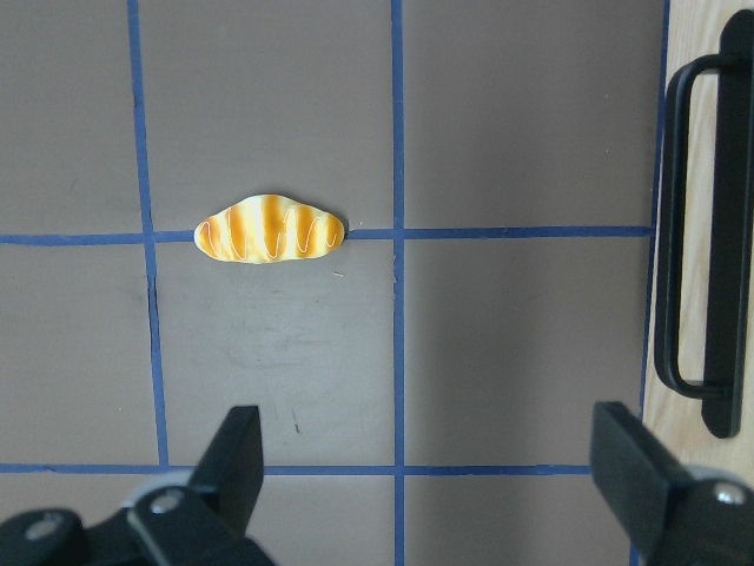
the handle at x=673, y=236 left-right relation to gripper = right
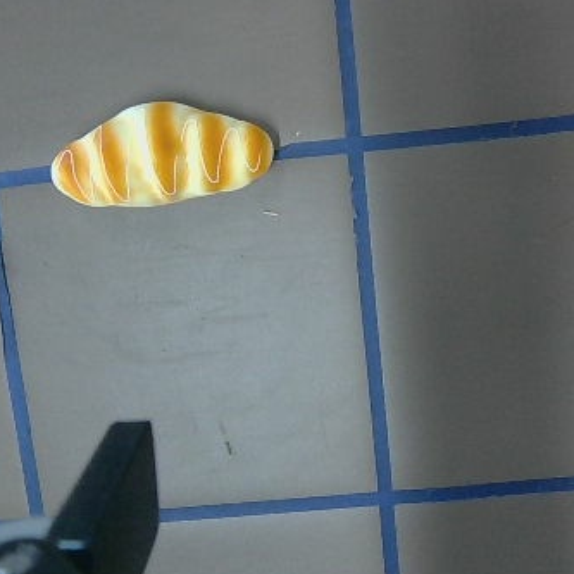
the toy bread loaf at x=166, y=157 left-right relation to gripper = left
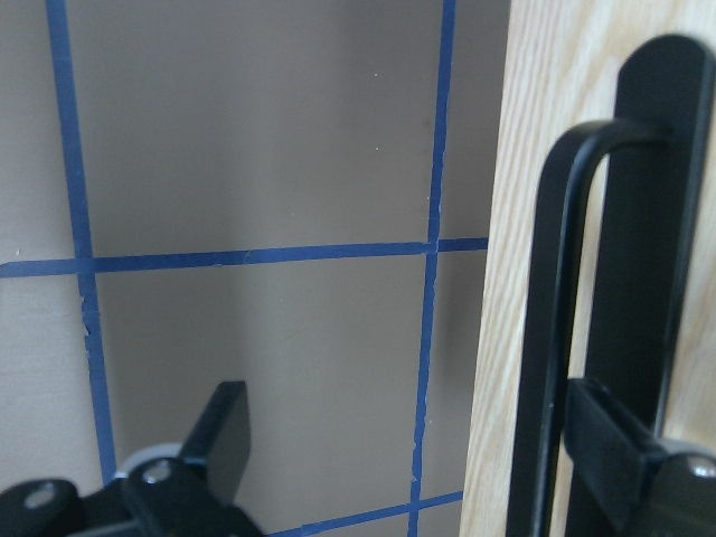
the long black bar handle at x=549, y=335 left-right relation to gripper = right
